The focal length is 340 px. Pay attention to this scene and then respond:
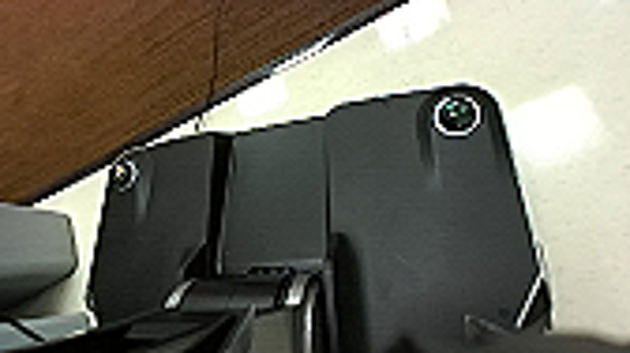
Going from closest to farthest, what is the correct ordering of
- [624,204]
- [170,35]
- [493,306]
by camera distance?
[493,306]
[624,204]
[170,35]

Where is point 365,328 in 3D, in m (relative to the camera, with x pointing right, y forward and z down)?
(0.059, 0.387, 0.174)

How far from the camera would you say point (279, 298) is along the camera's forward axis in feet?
1.169

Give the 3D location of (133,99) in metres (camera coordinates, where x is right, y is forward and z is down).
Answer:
(-0.540, 1.010, -0.230)

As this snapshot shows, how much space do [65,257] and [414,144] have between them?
41.45 inches

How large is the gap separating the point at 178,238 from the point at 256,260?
0.131 meters

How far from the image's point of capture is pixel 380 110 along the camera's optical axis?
466 millimetres

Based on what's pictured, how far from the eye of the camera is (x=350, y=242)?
0.423 meters

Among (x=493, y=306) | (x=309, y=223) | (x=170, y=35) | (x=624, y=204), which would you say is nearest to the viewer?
(x=493, y=306)

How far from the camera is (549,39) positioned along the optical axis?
2.156 feet

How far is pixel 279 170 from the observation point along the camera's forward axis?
541 mm

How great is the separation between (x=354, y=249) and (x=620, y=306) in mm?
479

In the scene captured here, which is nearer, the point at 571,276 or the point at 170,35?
the point at 571,276

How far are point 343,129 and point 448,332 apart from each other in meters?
0.280

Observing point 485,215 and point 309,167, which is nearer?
point 485,215

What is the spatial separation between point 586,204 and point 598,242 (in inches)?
2.57

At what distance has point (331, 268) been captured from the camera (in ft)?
1.263

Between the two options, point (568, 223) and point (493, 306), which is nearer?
point (493, 306)

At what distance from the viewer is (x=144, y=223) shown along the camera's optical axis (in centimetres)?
55.8

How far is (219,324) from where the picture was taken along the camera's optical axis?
129 millimetres

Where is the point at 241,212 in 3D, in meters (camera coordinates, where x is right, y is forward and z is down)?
(-0.115, 0.540, 0.057)

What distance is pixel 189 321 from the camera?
12.43 inches

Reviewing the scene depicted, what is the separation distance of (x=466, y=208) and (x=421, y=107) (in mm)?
143
